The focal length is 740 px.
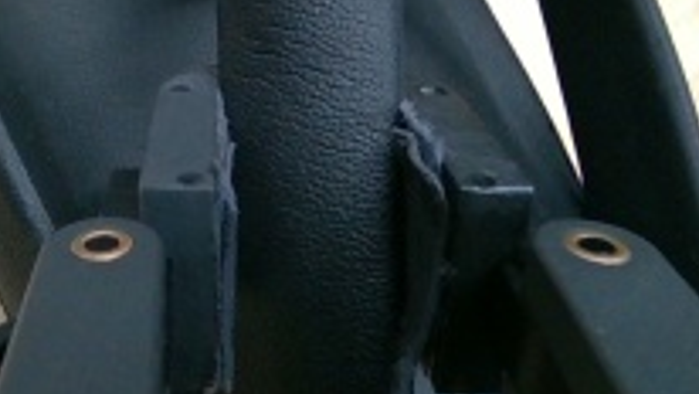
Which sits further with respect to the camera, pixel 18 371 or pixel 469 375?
pixel 469 375

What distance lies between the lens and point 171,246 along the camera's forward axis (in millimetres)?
75

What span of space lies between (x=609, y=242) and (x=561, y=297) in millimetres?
11

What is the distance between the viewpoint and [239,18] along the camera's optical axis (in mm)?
92

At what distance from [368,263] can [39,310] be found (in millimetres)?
44

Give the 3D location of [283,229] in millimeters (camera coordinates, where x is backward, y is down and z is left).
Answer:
(-93, 4, 9)

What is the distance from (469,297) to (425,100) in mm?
29

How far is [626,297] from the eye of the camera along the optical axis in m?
0.072

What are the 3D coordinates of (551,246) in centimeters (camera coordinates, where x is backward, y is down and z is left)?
(-7.9, 0.5, -2.0)

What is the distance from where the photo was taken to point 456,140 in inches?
3.53

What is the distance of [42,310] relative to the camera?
61 mm

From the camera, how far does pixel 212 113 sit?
89 millimetres

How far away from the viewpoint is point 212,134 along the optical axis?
0.275ft

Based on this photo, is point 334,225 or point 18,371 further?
point 334,225

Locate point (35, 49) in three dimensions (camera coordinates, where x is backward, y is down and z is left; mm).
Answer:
(-150, -32, 68)

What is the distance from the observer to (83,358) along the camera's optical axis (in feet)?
0.187

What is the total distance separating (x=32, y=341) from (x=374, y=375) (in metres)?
0.048

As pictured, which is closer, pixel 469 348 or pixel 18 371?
pixel 18 371

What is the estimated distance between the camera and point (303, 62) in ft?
0.303

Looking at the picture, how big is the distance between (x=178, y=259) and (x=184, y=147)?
0.52 inches

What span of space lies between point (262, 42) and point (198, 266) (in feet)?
0.104
